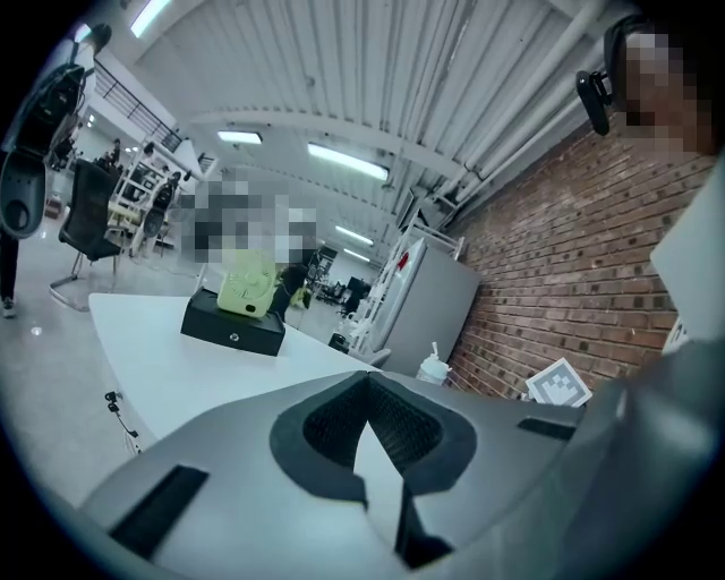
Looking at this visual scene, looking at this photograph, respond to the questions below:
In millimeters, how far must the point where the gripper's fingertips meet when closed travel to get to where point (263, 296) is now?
433

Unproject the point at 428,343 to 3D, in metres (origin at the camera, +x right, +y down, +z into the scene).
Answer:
(0.443, 0.392, 1.117)

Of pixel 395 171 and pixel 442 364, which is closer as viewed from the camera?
pixel 442 364

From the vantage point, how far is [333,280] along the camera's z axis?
182.79 inches

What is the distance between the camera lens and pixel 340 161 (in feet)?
6.61

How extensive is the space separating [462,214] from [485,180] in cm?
88.5

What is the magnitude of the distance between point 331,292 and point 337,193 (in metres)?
2.55

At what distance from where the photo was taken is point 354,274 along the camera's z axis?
15.383ft

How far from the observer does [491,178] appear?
125.1 cm

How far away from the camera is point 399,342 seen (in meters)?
1.11

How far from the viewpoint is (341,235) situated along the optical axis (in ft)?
14.63

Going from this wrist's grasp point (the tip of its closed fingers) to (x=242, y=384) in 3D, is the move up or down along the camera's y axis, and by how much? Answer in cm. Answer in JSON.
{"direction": "down", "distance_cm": 12.9}

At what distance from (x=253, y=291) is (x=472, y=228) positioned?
6.979 ft

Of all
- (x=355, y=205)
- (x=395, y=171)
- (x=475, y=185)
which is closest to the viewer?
(x=475, y=185)

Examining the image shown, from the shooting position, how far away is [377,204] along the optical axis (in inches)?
140.75

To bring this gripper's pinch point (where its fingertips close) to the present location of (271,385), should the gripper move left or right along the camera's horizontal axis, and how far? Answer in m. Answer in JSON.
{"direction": "left", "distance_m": 0.200}

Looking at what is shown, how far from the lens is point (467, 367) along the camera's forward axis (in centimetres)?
97.9

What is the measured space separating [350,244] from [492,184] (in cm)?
353.8

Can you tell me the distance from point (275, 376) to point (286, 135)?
3591 millimetres

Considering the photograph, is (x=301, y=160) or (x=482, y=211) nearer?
(x=482, y=211)

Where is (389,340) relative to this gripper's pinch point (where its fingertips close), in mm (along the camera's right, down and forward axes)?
(153, 302, 1000)

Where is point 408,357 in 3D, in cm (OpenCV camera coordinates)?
(29.7, 48.1, 110.7)

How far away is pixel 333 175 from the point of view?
3.07 m

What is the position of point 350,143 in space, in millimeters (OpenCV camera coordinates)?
(-213, -2131, 2077)

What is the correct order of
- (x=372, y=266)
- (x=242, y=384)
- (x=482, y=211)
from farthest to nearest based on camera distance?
(x=372, y=266) > (x=482, y=211) > (x=242, y=384)

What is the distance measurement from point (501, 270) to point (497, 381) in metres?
0.77

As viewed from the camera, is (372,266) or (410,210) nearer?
(410,210)
